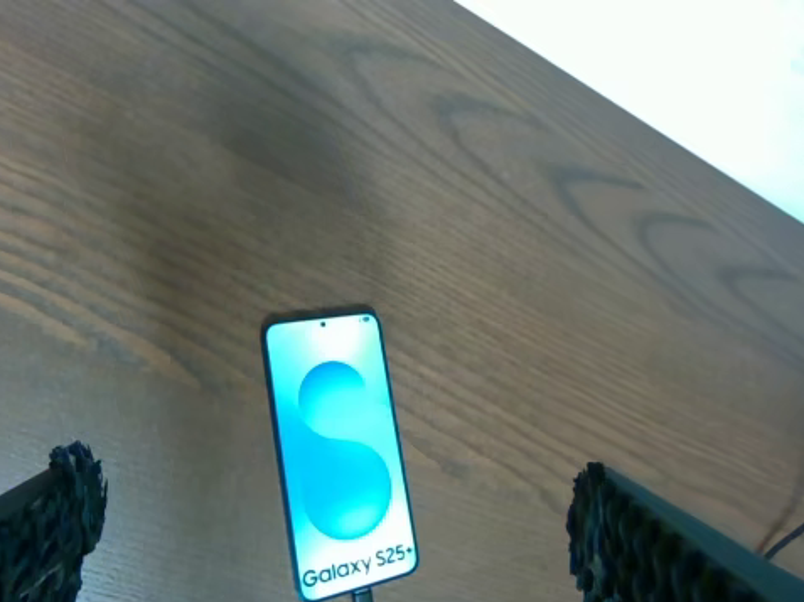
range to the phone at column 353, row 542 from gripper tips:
9 in
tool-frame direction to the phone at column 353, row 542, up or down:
down
